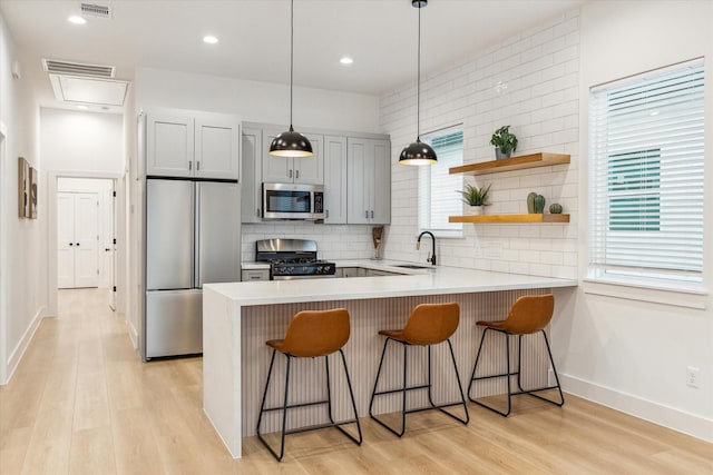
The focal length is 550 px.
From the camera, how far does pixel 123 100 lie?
7.10 meters

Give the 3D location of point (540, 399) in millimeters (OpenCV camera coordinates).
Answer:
(1355, 1195, 4047)

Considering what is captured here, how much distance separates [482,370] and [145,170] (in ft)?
11.3

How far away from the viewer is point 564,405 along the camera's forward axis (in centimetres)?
391

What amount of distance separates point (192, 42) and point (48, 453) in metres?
3.46

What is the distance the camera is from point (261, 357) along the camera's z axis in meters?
3.34

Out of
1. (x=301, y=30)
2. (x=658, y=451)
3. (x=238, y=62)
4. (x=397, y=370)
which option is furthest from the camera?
(x=238, y=62)

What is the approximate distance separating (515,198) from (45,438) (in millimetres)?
3771

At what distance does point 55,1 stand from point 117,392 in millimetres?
2910

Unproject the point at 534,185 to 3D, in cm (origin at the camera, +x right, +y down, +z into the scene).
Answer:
(143, -42, 443)

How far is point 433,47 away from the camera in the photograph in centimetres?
497

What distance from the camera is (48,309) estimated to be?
24.9 ft

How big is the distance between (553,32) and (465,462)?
10.7ft

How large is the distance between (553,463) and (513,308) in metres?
1.02

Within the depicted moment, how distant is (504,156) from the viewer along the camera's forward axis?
14.9 feet

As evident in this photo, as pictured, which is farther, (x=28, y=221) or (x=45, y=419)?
(x=28, y=221)

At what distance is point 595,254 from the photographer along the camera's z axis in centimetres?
398

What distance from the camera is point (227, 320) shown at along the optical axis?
3072 millimetres

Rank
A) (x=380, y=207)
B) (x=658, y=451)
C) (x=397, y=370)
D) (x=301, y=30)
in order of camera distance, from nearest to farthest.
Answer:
1. (x=658, y=451)
2. (x=397, y=370)
3. (x=301, y=30)
4. (x=380, y=207)

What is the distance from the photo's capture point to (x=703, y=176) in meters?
3.29

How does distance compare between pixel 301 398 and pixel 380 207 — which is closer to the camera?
pixel 301 398

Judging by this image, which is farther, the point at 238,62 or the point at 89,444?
the point at 238,62

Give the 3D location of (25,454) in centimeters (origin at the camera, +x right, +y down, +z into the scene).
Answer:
(-182, 120, 303)
